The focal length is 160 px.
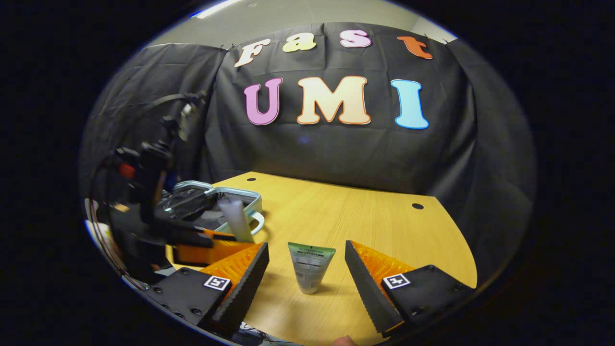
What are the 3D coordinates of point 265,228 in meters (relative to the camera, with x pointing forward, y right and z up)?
(0.438, -0.131, -0.184)

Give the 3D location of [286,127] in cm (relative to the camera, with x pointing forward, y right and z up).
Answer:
(79.2, -11.8, 30.5)

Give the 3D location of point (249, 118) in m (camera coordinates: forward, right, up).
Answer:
(0.857, -0.371, 0.420)

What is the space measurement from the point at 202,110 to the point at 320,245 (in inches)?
51.75

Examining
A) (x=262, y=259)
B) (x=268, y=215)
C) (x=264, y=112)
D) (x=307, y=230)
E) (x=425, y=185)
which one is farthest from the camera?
(x=264, y=112)

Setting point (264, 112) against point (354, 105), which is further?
point (264, 112)

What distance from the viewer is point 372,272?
0.277 feet

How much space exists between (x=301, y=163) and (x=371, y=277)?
0.77 metres

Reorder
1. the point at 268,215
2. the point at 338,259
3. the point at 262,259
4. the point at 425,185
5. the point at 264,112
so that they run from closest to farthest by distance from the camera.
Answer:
the point at 262,259
the point at 338,259
the point at 268,215
the point at 425,185
the point at 264,112

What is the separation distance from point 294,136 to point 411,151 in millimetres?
599

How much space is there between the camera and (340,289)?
0.22 m

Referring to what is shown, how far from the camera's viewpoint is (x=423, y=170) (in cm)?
57.9

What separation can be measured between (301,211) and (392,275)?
47.6cm

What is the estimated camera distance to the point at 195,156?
3.113 ft

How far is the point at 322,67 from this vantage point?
0.62m

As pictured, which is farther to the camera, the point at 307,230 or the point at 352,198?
the point at 352,198

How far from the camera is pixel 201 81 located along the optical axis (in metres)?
0.77

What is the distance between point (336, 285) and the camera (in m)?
0.23

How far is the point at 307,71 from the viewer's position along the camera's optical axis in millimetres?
657

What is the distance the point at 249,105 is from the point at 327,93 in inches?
19.86

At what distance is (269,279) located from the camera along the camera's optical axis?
257mm

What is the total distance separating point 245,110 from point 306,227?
0.88 meters

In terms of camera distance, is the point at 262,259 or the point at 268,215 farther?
the point at 268,215
